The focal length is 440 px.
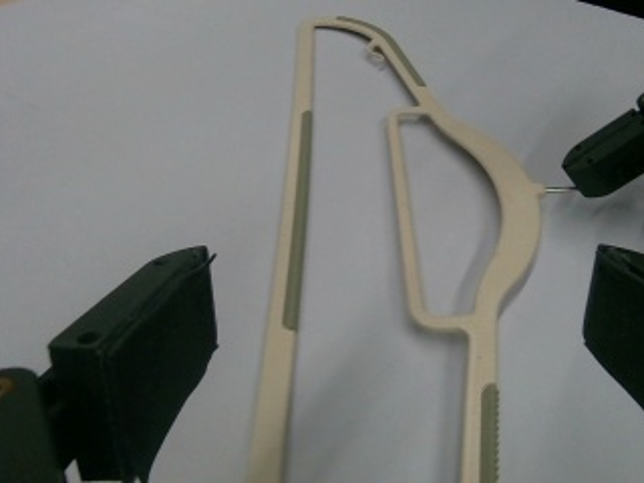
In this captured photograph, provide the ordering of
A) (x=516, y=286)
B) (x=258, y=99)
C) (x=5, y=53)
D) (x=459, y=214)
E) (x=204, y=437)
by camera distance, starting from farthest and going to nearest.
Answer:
(x=5, y=53), (x=258, y=99), (x=459, y=214), (x=516, y=286), (x=204, y=437)

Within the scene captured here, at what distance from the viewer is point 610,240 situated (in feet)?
0.68

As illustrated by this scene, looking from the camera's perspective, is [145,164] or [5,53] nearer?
[145,164]

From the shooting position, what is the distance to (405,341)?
0.17m

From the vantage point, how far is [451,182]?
23.3 cm

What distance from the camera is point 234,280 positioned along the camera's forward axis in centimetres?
18.9

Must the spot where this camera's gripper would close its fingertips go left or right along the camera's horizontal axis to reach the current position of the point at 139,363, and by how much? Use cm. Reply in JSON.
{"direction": "left", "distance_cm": 4.6}

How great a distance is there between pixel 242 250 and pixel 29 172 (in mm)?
123

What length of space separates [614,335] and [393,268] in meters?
0.12

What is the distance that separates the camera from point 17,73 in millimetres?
292

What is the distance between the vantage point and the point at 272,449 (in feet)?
0.48

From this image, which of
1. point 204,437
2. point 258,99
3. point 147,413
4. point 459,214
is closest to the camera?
point 147,413

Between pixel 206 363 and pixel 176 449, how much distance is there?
0.07 meters

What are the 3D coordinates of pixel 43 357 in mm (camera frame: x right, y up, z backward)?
(-101, -42, -166)

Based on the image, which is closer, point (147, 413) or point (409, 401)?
point (147, 413)

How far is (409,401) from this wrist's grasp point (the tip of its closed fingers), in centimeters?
6.8

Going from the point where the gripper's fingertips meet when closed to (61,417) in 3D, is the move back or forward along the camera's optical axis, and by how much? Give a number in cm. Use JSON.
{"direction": "back", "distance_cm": 5.0}

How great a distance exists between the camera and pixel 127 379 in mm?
67

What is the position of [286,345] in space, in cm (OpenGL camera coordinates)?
(-1.3, -4.0, -17.0)

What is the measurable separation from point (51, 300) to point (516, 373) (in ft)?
0.61

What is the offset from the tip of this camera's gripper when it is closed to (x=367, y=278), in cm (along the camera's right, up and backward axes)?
(0.2, -0.9, -7.9)

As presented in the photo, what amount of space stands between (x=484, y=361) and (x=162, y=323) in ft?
0.43

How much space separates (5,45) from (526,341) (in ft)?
1.23

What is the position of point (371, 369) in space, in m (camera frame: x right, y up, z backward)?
(0.019, -0.048, -0.164)

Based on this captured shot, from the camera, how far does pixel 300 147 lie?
9.80 inches

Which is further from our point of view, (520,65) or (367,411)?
(520,65)

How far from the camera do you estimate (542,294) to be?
7.36 inches
